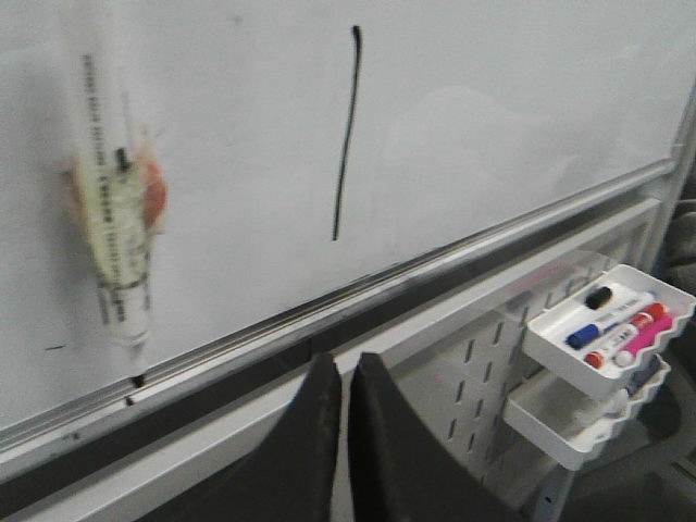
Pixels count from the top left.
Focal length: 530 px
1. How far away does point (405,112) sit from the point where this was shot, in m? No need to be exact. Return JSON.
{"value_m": 0.26}
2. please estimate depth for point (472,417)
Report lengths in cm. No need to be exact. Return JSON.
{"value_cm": 49}
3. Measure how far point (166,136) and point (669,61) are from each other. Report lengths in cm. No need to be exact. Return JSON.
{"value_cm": 45}
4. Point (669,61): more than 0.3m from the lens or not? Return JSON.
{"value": true}
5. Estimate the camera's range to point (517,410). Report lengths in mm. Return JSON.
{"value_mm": 519}
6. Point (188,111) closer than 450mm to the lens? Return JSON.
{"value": true}
